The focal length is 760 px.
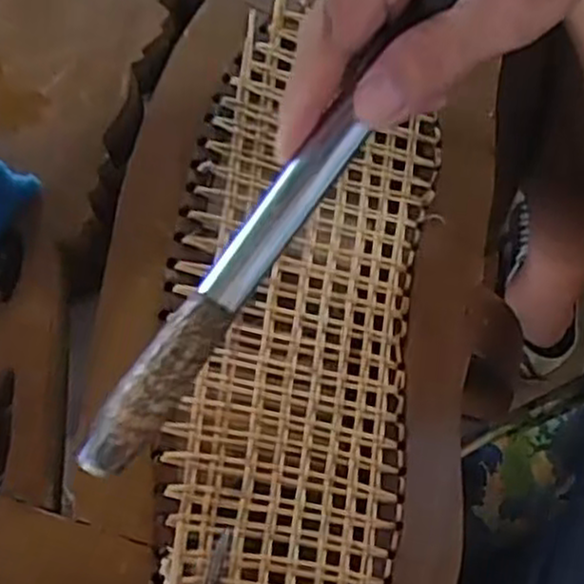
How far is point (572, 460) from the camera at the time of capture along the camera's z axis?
52.2 centimetres

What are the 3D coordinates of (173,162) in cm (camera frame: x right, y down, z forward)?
(-6.3, -6.8, 42.1)

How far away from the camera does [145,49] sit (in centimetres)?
44.8

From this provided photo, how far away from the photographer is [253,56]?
0.448m

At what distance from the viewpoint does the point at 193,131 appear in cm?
42.8

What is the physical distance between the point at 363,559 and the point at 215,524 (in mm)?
80

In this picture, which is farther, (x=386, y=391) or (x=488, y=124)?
(x=488, y=124)

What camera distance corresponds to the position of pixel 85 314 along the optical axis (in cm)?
39.7

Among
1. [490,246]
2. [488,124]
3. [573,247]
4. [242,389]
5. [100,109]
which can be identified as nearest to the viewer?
[242,389]

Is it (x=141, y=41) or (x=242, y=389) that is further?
(x=141, y=41)

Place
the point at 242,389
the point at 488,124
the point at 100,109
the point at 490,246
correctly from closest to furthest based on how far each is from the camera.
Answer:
the point at 242,389, the point at 100,109, the point at 488,124, the point at 490,246

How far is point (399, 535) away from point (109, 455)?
0.170 metres

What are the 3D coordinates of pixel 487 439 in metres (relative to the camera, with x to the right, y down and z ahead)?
(0.141, 0.107, 0.533)

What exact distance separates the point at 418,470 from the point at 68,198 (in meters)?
0.233

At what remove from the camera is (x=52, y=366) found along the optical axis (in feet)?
1.258

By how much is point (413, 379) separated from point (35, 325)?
0.199 m

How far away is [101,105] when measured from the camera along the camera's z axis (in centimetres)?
43.3

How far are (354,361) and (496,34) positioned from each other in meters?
0.192

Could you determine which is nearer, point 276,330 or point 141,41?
point 276,330

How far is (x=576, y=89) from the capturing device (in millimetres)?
543

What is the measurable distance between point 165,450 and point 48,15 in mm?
256

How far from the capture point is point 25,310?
1.279ft

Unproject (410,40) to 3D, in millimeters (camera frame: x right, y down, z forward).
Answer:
(42, -87, 275)
